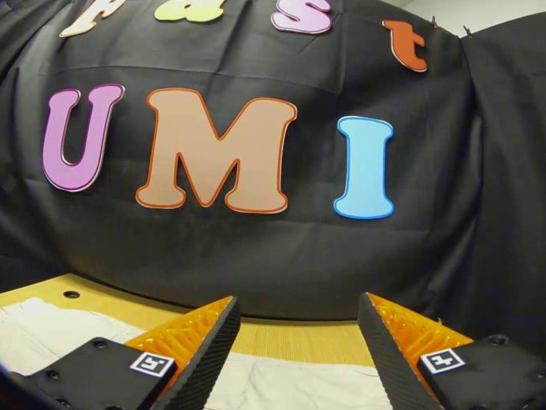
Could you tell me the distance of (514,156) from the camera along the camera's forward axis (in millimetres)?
554

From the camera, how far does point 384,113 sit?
0.631m

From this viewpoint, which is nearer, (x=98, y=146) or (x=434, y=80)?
(x=98, y=146)

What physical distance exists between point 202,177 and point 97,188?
0.903ft

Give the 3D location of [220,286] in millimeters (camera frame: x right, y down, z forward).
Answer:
(-137, 235, 604)

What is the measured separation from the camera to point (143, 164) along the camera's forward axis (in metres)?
0.535

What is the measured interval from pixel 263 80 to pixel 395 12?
0.748m

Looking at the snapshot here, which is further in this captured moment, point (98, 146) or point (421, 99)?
point (421, 99)

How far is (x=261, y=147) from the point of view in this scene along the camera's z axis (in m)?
0.580

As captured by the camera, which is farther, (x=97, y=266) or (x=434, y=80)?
(x=434, y=80)

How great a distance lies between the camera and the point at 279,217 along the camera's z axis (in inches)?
23.66

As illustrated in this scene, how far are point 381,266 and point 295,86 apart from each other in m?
0.592

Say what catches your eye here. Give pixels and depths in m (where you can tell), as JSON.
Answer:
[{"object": "black cloth wall", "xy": [282, 247], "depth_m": 0.603}, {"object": "table", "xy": [298, 338], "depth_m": 0.551}, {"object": "trousers", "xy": [298, 398]}]

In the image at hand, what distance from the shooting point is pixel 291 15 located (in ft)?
1.871

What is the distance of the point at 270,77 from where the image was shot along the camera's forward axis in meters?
0.576

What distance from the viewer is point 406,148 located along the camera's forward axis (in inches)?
25.41

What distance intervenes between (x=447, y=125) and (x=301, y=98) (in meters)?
0.521

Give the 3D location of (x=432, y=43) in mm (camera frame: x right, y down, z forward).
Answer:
(642, -753, 676)
